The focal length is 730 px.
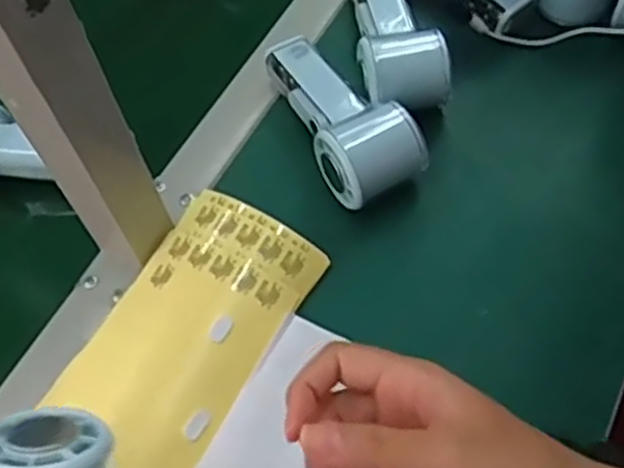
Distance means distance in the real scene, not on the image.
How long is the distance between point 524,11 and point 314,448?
1.358ft

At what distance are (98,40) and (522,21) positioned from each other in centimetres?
34.9

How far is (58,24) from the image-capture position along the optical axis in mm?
335

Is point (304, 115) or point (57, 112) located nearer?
point (57, 112)

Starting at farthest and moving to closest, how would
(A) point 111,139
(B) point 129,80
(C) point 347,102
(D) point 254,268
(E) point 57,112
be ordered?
(B) point 129,80
(C) point 347,102
(D) point 254,268
(A) point 111,139
(E) point 57,112

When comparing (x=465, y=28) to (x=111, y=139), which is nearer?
(x=111, y=139)

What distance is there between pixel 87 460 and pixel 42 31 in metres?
0.190

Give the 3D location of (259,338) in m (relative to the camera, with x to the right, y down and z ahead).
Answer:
(-0.033, 0.064, 0.450)

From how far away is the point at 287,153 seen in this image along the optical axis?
1.723ft

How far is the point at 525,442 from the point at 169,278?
252 millimetres

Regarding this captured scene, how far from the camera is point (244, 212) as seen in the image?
18.97 inches

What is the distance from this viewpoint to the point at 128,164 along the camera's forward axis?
43.0cm

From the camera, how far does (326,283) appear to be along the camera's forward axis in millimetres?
481

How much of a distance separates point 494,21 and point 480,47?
0.028m

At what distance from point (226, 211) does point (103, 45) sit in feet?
0.729

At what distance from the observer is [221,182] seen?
1.716 feet

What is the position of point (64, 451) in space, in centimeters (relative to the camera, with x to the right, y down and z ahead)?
(-10.3, 9.1, 30.5)

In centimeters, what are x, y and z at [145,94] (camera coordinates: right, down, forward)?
(-13.5, -11.3, 58.9)

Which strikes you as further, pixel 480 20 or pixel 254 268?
pixel 480 20

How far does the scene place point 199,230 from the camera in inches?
18.84

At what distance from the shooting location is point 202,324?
45.2 centimetres

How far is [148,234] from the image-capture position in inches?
18.82

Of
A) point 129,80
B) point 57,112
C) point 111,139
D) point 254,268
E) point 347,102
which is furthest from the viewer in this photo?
point 129,80
